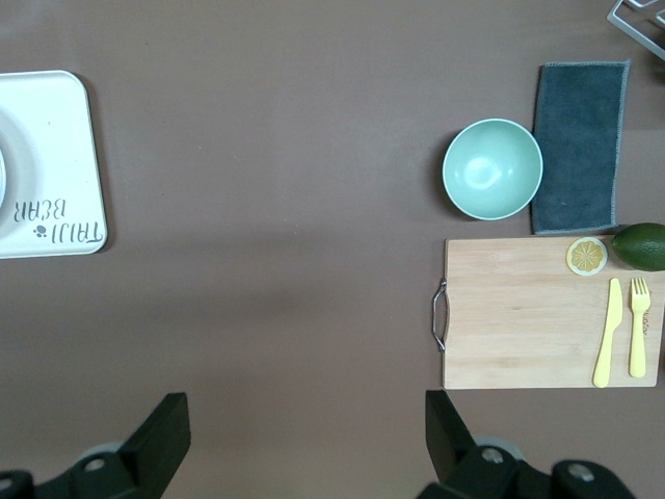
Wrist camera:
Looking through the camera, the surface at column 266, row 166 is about 59 centimetres away.
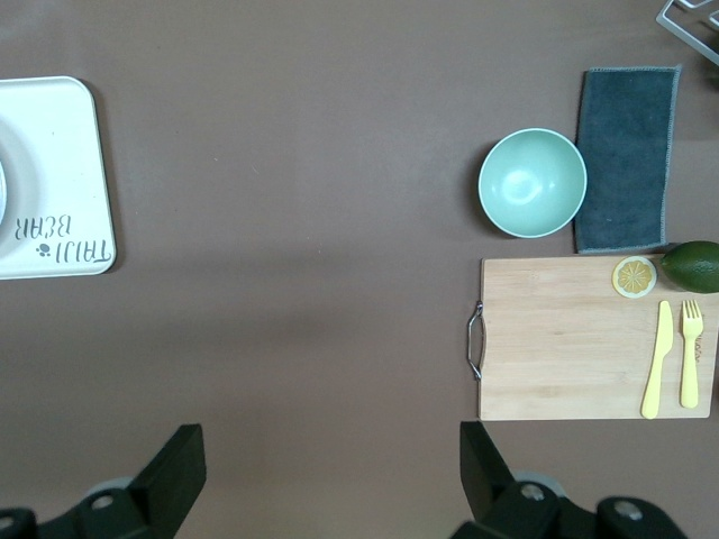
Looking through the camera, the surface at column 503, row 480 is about 11 centimetres away.
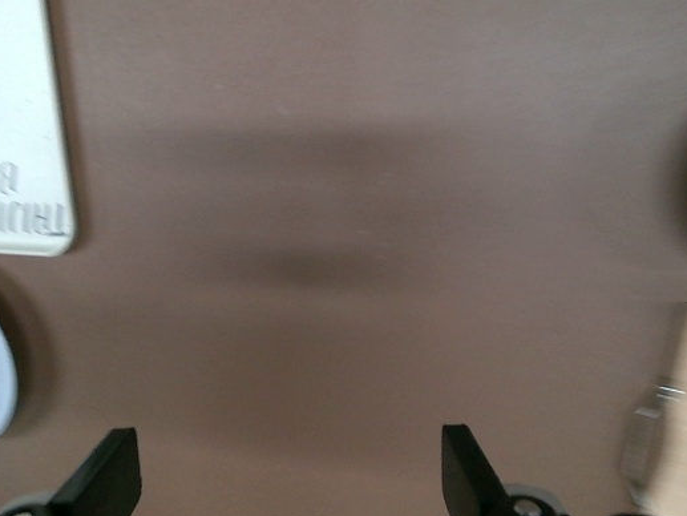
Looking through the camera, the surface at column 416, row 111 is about 38 centimetres away.
